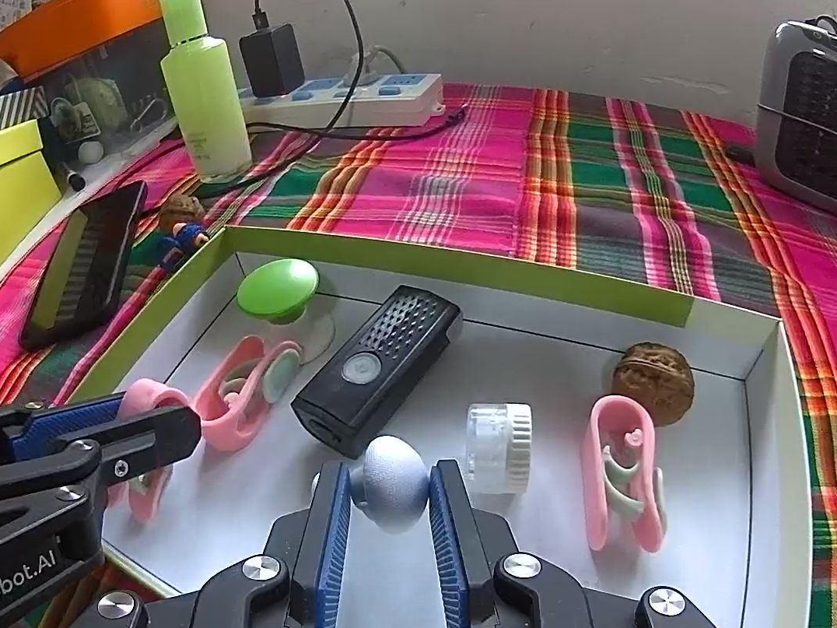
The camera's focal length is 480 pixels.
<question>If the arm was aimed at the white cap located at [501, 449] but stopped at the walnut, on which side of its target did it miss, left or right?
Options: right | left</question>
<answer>right</answer>
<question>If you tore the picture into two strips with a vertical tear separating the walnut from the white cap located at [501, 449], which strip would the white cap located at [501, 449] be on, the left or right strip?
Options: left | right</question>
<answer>left</answer>
